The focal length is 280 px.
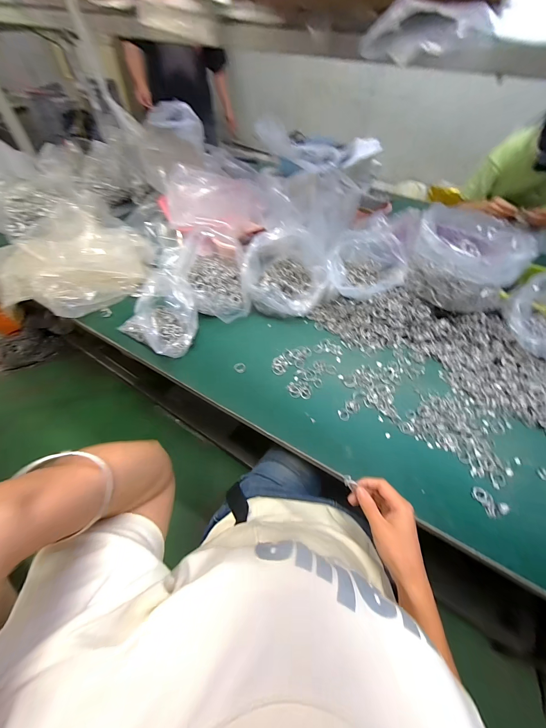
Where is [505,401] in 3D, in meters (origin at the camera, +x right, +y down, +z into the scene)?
(0.456, 0.074, 0.541)

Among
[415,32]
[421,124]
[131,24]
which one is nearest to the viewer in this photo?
[415,32]

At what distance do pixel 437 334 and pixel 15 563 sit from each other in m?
0.711

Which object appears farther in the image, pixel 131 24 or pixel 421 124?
pixel 421 124

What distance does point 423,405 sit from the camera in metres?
0.535

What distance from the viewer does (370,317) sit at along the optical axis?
0.641m

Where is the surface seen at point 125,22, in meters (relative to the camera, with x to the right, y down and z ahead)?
(-0.314, -0.726, 0.587)

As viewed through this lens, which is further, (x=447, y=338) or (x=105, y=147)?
(x=105, y=147)

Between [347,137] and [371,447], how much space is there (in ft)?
7.877

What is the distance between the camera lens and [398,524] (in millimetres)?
334

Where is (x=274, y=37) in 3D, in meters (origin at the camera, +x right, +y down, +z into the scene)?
(0.003, -0.608, 0.515)

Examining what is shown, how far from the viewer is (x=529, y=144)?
1.013 metres

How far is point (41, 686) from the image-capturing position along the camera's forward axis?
5.32 inches

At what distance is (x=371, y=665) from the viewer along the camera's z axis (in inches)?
7.33

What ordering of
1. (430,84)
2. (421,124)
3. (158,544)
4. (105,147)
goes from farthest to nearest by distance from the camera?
(421,124), (430,84), (105,147), (158,544)

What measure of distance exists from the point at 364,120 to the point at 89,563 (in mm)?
2576

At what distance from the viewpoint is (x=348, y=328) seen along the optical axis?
0.665 m

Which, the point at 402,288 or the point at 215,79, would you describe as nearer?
the point at 402,288

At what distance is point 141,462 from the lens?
0.261m

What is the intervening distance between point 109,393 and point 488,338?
58.52 inches

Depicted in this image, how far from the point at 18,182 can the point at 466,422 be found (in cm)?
150.0

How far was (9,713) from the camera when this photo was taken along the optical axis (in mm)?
126

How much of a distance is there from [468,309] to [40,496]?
71.5 centimetres
